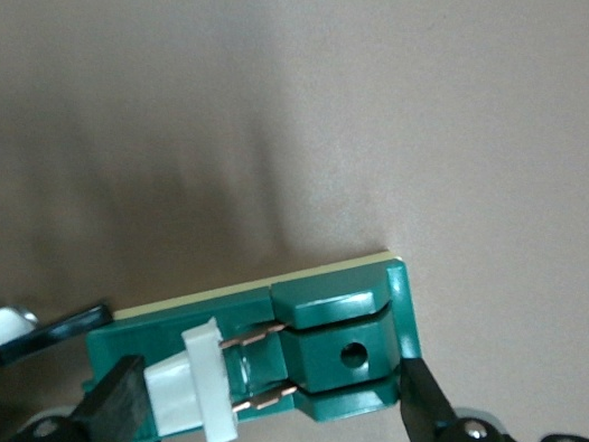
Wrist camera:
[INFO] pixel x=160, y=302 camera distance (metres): 0.178
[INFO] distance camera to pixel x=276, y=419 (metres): 0.189
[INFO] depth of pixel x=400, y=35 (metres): 0.178
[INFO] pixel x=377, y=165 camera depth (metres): 0.182
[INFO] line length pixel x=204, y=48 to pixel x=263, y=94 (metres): 0.030
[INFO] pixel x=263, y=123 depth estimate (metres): 0.177
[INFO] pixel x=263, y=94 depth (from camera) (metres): 0.176
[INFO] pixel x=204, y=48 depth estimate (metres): 0.172
